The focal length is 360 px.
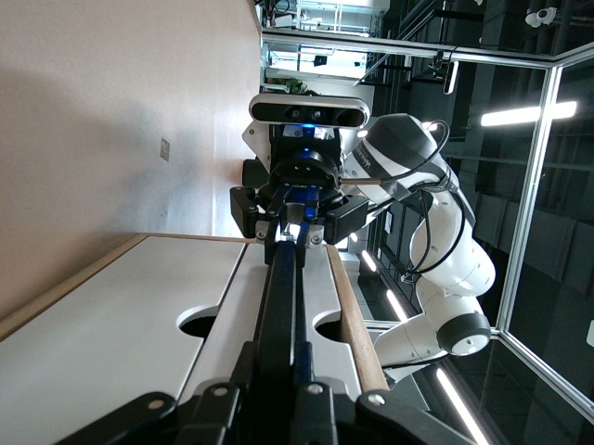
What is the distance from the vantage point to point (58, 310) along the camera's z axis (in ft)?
0.72

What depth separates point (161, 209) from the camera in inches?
17.15

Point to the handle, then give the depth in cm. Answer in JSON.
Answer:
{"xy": [283, 297], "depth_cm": 17.9}

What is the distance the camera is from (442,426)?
97mm

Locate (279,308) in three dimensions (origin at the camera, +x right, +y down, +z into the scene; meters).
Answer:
(-0.009, 0.038, 0.169)

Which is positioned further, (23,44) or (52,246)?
(52,246)

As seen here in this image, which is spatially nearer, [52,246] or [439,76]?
[52,246]

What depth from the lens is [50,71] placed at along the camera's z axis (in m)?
0.23

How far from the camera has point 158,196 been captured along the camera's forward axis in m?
0.42

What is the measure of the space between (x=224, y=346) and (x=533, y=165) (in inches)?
64.28

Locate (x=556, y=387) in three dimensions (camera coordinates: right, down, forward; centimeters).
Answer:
(91.0, 57.3, 126.5)

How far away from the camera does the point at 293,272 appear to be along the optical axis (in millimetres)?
211

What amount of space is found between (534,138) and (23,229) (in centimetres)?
169.7

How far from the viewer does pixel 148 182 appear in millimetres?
391

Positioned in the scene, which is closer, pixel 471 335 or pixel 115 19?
pixel 115 19

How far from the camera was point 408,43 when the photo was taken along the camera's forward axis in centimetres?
134.6

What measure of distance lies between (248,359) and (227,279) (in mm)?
139
